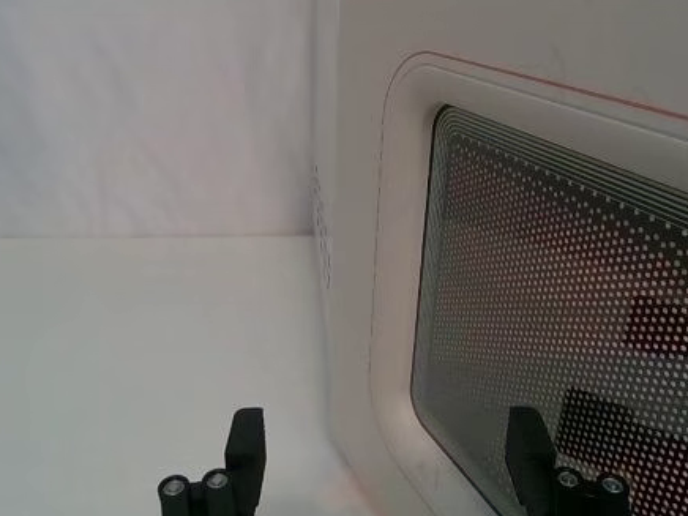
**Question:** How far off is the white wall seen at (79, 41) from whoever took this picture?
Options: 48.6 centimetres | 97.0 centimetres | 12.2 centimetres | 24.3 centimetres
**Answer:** 48.6 centimetres

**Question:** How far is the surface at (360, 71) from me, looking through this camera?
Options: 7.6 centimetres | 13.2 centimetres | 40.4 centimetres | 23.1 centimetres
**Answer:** 23.1 centimetres

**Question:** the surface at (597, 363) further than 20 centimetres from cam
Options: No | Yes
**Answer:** No

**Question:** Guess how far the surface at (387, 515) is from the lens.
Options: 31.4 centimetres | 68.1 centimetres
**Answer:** 31.4 centimetres

